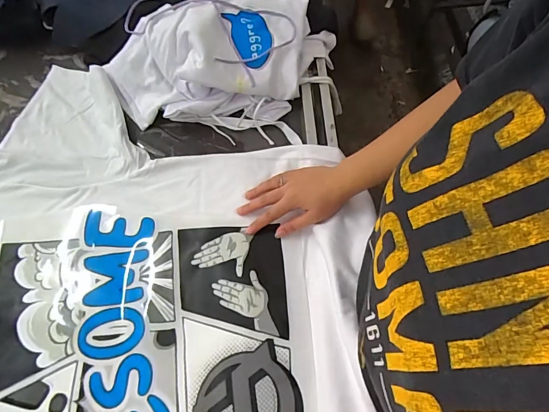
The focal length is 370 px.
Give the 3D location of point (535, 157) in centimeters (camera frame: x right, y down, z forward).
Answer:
(13.7, -2.6, 18.8)

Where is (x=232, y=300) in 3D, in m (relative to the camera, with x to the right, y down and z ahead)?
(-0.059, 0.132, 0.523)

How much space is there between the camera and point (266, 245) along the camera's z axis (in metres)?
0.557

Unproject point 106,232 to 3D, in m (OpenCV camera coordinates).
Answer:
(-0.254, 0.039, 0.575)

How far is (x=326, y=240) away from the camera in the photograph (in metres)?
0.518

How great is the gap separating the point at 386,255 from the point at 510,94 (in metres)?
0.135

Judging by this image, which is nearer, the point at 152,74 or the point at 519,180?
the point at 519,180

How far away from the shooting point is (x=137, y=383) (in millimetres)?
486

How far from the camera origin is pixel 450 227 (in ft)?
0.733

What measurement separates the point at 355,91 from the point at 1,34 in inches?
53.84

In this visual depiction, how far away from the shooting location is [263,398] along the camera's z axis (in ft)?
1.561

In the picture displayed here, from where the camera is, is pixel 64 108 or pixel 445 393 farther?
pixel 64 108

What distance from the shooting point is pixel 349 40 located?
70.75 inches

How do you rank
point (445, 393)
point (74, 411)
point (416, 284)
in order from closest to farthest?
point (445, 393), point (416, 284), point (74, 411)

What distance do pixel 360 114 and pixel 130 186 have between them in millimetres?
1353

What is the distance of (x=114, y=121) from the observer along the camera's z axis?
63.2cm

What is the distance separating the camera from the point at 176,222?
22.65 inches

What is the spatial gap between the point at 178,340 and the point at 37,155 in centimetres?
38.5

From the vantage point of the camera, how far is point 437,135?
0.250m

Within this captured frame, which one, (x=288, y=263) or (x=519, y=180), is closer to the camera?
(x=519, y=180)

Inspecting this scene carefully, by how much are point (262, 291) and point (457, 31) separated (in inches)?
84.02

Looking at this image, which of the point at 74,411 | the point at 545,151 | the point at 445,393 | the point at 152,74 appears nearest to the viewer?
the point at 545,151

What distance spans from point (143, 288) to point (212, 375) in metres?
0.153
